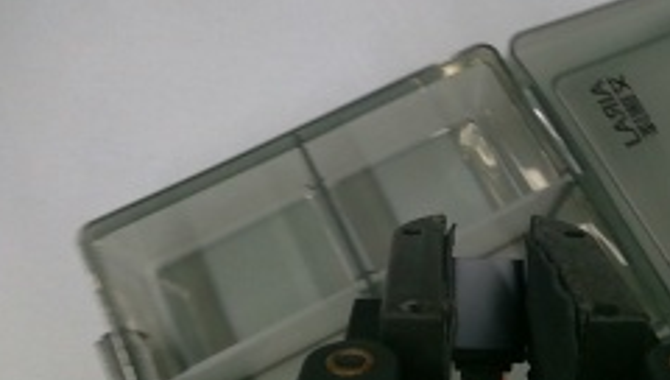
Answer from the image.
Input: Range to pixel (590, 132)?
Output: around 19.2cm
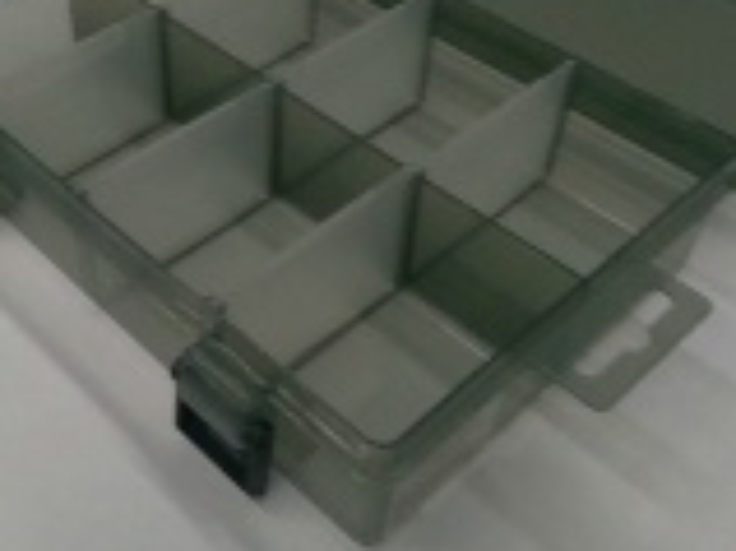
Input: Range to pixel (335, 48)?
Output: around 27.3cm
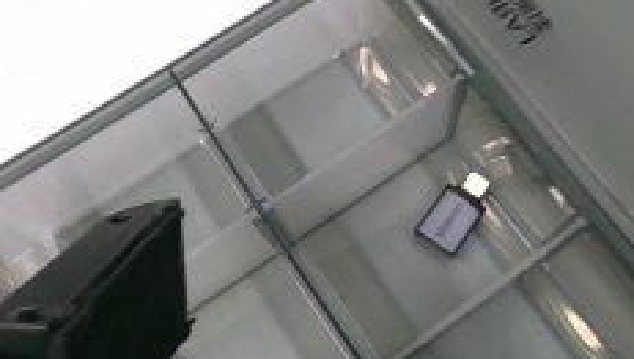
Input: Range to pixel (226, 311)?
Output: around 18.4cm
